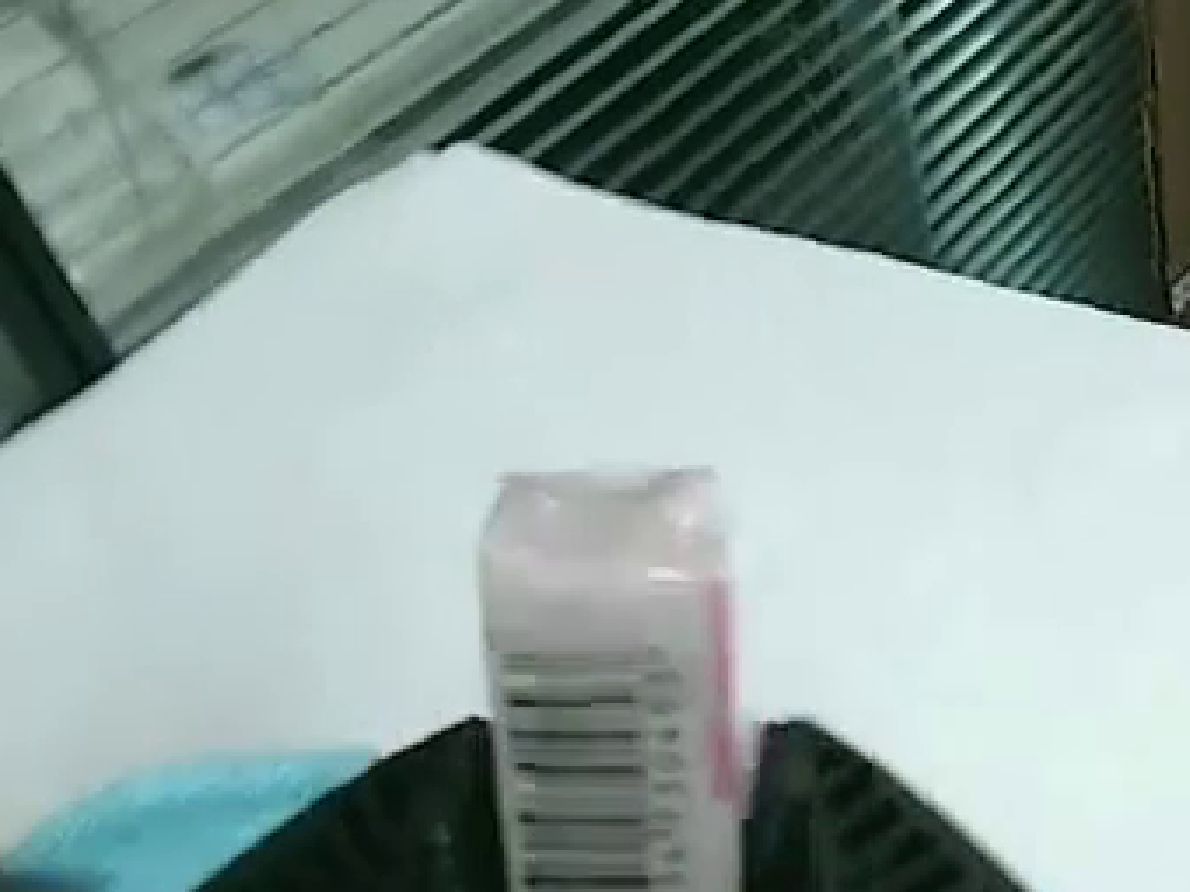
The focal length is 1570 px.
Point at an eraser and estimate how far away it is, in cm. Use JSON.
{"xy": [603, 718], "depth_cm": 12.1}
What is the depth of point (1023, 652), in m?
0.376
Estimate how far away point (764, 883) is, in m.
0.129
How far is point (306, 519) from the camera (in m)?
0.477
